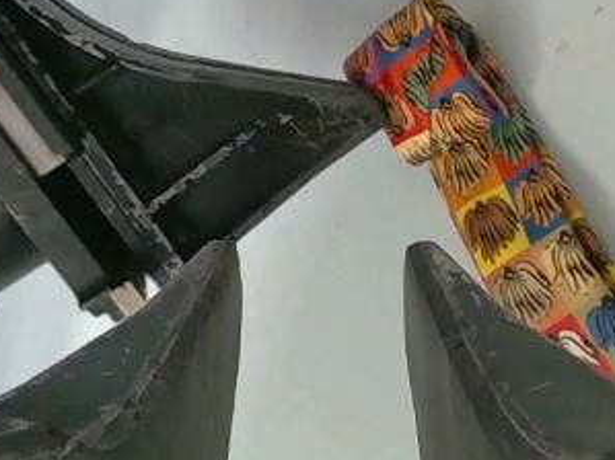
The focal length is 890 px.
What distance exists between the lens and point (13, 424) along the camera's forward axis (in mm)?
79

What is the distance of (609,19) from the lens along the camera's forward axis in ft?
0.813

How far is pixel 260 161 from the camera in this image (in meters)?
0.267

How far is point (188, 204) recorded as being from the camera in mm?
263

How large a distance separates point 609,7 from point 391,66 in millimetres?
66

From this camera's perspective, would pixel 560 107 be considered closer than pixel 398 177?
Yes

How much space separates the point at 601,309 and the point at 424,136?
0.234ft

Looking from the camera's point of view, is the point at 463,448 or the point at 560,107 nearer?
the point at 463,448

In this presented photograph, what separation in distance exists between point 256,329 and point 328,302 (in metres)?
0.040

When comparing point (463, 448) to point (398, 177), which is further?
point (398, 177)

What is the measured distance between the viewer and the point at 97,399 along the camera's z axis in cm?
8.6

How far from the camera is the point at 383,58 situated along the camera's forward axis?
0.883ft

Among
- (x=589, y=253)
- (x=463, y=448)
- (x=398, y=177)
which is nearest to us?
(x=463, y=448)

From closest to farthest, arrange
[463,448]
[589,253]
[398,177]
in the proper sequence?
[463,448] < [589,253] < [398,177]

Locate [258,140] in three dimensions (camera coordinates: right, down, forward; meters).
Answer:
(-0.015, -0.027, 0.265)

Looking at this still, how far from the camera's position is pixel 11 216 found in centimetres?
24.3

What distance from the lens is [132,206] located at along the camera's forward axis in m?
0.247

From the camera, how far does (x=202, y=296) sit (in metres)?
0.118

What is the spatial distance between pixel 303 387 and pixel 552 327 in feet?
0.371

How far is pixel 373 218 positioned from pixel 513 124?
6.8cm

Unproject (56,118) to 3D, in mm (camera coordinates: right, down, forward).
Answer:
(-67, -30, 235)

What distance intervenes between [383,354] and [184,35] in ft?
0.537

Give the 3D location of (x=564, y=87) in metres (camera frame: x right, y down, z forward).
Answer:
(0.076, -0.043, 0.259)
